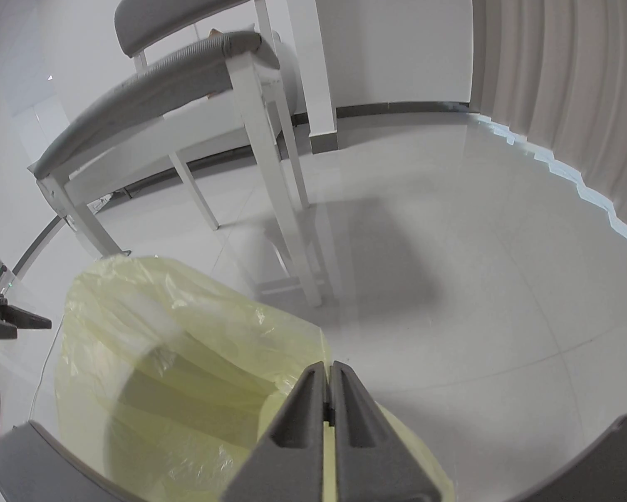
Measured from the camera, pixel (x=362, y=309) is four hundred sixteen millimetres away.
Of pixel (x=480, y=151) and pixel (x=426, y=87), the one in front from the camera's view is pixel (x=480, y=151).
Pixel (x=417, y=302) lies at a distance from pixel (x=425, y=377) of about one hundred forty-eight millimetres.
